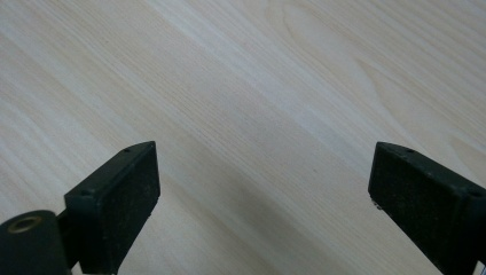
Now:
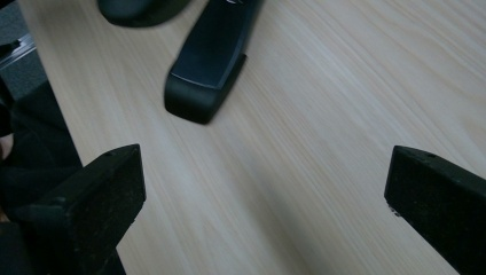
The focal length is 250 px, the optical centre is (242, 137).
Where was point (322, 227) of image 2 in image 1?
[75, 53]
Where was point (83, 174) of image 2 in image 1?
on the gripper
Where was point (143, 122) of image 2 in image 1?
out of view
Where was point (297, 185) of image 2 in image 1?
[46, 24]
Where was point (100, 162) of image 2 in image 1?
on the gripper
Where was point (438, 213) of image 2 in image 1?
on the gripper
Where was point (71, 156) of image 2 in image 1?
out of view
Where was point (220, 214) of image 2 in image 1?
out of view
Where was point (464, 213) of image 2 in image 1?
on the gripper
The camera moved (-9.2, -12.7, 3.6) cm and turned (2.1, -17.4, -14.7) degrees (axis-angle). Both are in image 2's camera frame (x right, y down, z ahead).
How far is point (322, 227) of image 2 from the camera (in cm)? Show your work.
Match in image 1: (75, 53)
Lens distortion: small
Corrected for the turn = (75, 53) rotated by (-2.1, 17.4, 14.7) degrees = (190, 47)
Parallax in y = 47 − 227 = -180 px
Pixels from centre = 47 − 137 = -90 px
Depth = (focal length × move down − pixels from centre × move ahead) / parallax = (250 × (-12.7) − (-90) × 3.6) / (-180) = (-3175 − (-324)) / (-180) = -2851 / (-180) = 15.8 cm
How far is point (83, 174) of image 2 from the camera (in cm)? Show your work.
Match in image 1: it moves with the camera, so can't triangulate
Depth ≈ 6.9 cm
